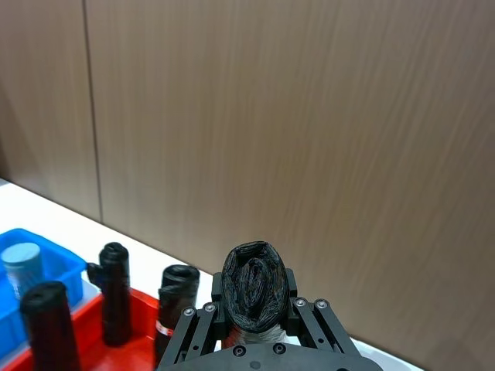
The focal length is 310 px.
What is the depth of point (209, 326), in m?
0.134
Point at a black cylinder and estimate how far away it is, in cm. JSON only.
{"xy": [45, 312], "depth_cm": 30.3}
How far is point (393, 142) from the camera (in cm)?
37.6
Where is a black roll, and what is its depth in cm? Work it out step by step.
Pixel: (255, 285)
Opposite edges: (249, 243), (261, 332)
Span in the image = sqrt((261 - 249)**2 + (332 - 243)**2) = 90 px
Physical span ~ 4.1 cm
Distance = focal length * physical span / span in the image = 310 * 4.1 / 90 = 14.1 cm
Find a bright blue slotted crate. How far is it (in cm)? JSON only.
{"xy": [63, 266], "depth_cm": 50.6}
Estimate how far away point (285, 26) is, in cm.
38.5
